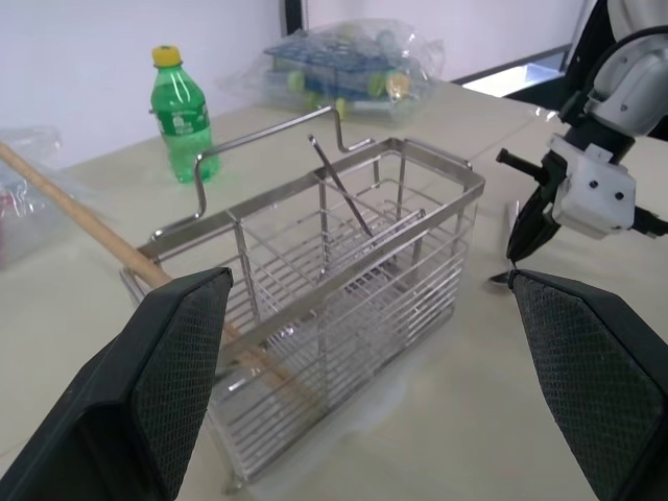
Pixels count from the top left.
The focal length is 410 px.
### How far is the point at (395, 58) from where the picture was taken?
64.3cm

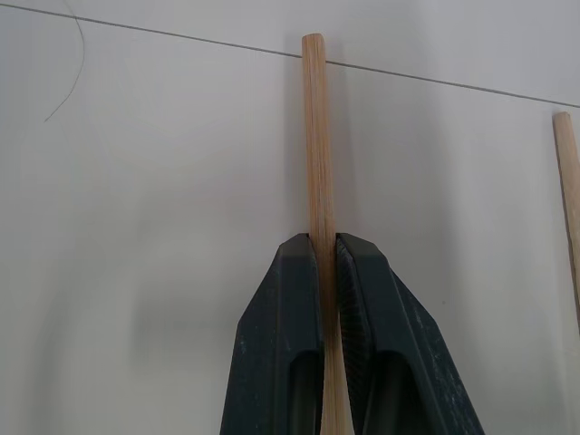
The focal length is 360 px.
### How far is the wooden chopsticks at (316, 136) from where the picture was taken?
10.5cm

